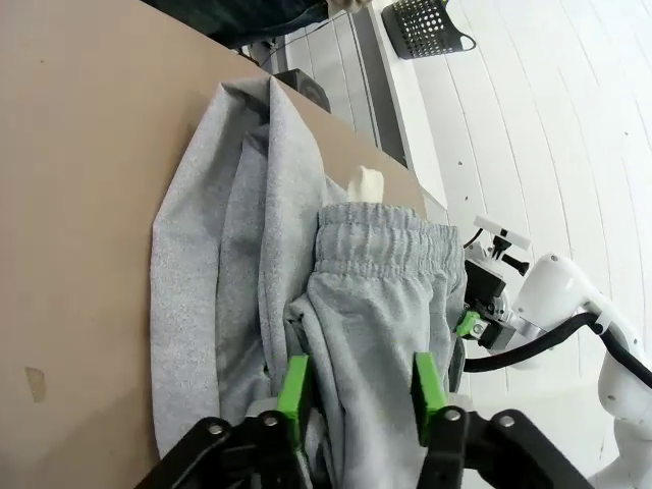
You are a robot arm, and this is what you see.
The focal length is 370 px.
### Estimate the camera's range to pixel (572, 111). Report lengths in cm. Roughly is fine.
~146 cm

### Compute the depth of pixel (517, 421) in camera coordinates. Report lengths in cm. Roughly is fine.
~9 cm

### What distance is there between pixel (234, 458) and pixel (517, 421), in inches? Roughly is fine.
~3 in

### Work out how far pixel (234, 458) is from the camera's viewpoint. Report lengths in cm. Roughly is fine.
~9 cm

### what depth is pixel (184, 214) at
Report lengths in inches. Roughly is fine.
~7 in

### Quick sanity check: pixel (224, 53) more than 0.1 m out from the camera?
yes

